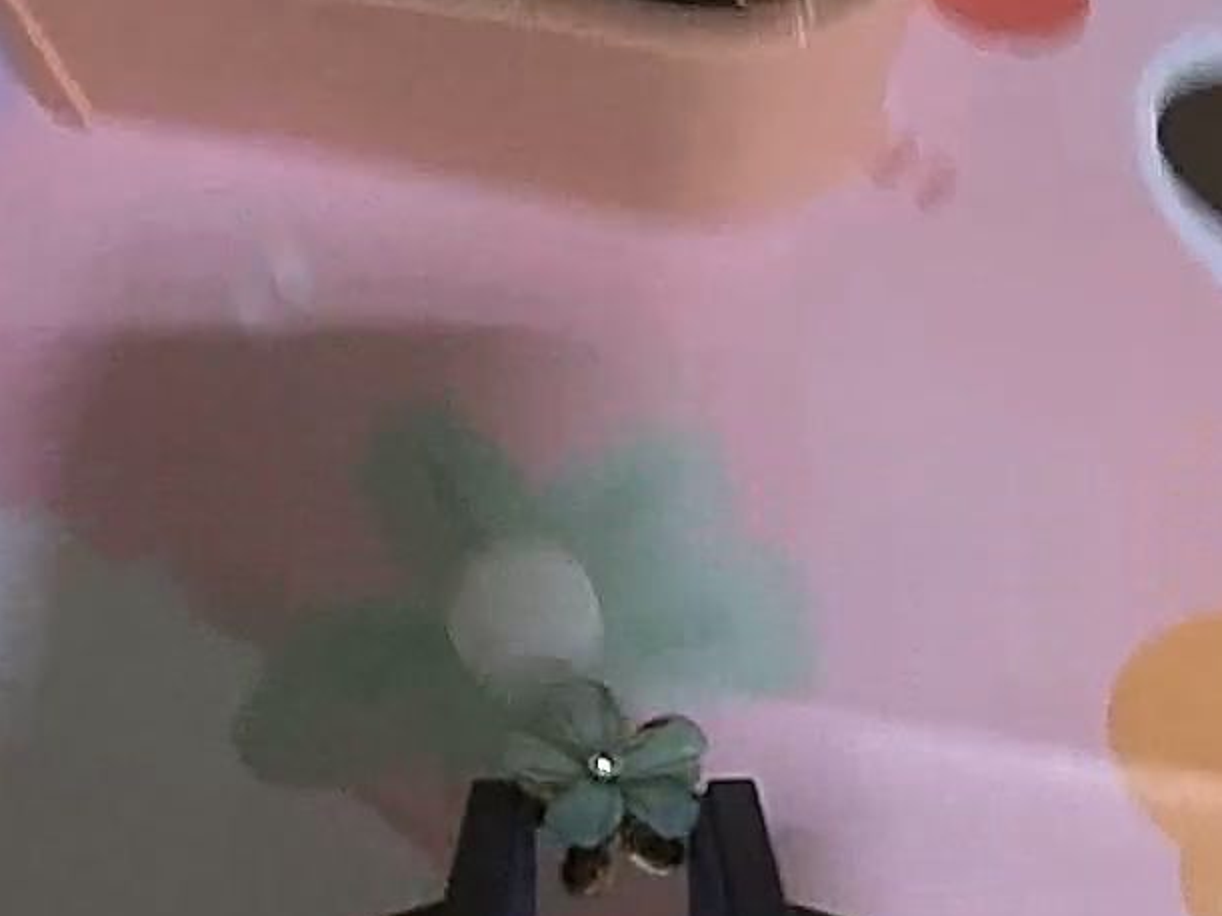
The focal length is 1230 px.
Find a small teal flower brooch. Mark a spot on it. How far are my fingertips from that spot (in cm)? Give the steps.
Where the fingertips would meet: at (616, 834), depth ≈ 12.9 cm
Small teal flower brooch: at (621, 785), depth ≈ 11.8 cm
Forward = object depth - fingertip depth = 11.8 - 12.9 = -1.1 cm
Right of the fingertips ≈ 0.0 cm
Down from the fingertips ≈ -0.8 cm
Distance = √(forward² + right² + down²) = √((-1.1)² + 0.0² + (-0.8)²) = 1.4 cm
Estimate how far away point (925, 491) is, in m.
0.17
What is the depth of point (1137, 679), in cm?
16.2
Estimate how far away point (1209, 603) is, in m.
0.17
